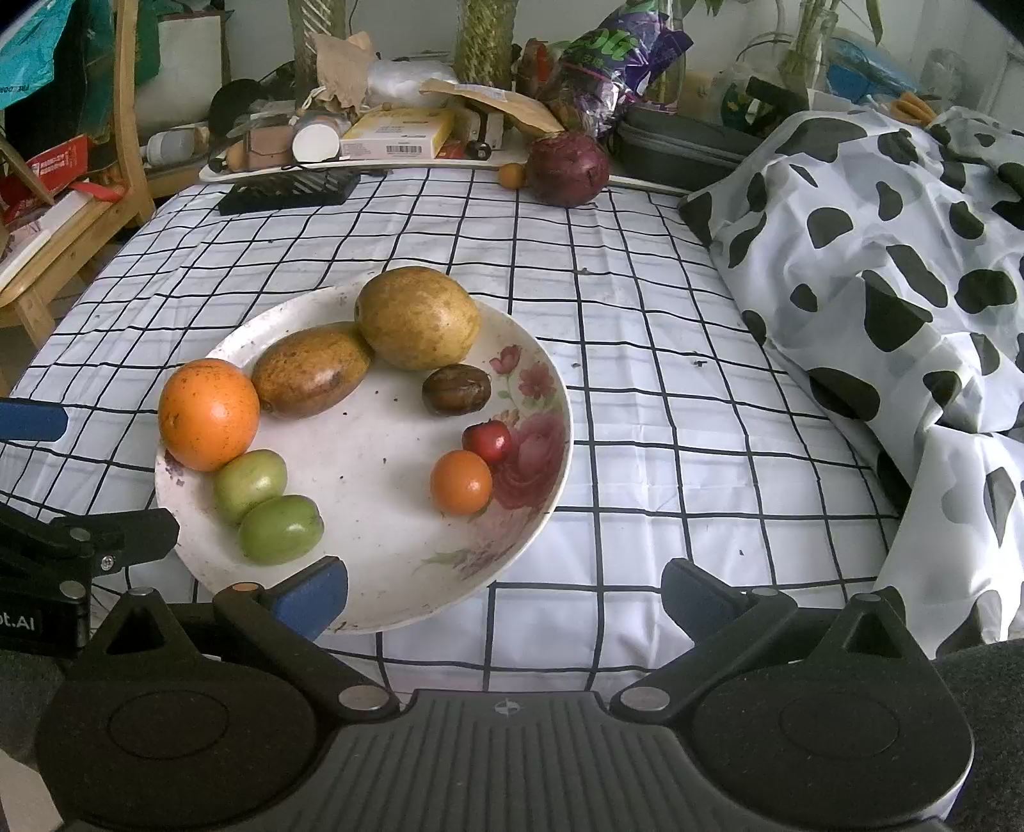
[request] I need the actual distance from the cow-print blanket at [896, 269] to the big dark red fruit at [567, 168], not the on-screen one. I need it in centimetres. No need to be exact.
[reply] 29
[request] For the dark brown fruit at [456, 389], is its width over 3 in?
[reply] no
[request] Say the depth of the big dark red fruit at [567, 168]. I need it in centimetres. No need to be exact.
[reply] 37
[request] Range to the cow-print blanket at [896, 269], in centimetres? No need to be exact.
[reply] 27
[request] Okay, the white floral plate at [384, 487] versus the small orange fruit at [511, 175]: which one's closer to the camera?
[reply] white floral plate
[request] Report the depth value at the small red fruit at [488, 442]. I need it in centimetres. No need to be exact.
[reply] 22
